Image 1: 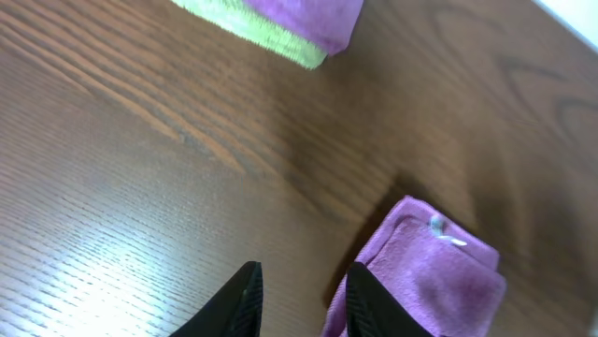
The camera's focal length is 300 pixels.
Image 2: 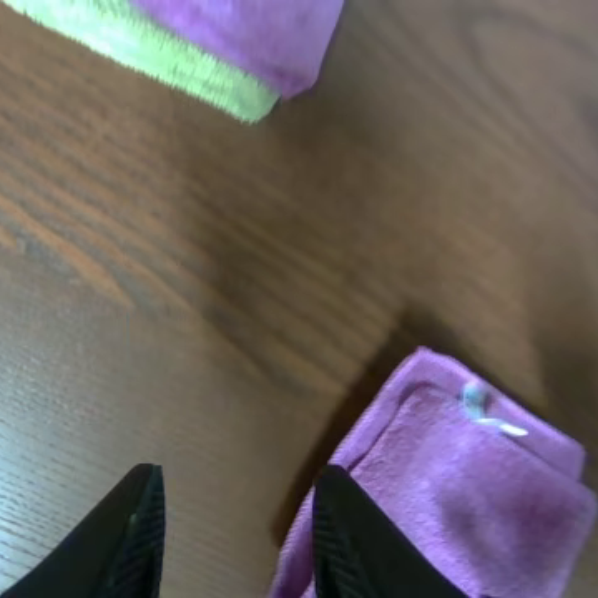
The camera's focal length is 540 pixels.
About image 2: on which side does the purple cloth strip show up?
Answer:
right
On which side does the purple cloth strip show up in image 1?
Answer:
right
